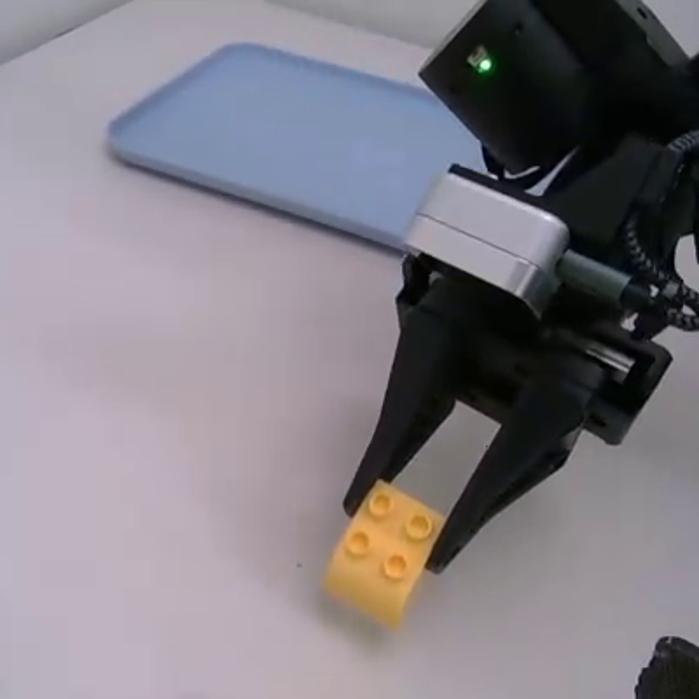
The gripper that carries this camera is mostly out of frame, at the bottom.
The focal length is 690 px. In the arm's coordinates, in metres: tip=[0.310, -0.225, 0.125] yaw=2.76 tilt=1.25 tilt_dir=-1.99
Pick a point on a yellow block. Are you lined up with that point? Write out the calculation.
Yellow block: pixel (380, 560)
Where the gripper would land if lowered vertically: below the picture
Error right in the picture ≈ 0.037 m
Error up in the picture ≈ 0.097 m
Picture right, in the arm's axes = (cos(yaw), sin(yaw)) = (cos(2.76), sin(2.76)) = (-0.928, 0.372)
Picture up, in the arm's axes = (-sin(yaw), cos(yaw)) = (-0.372, -0.928)
Move = error right × picture right + error up × picture up = 0.037 × (-0.928, 0.372) + 0.097 × (-0.372, -0.928) = (-0.070, -0.076) m
New position = tip + move = (0.310, -0.225) + (-0.070, -0.076) = (0.240, -0.301) m
Length of the move = √((-0.070)² + (-0.076)²) = 0.103 m
Lined up (within 0.02 m)? 0.103 ≥ 0.02, so no
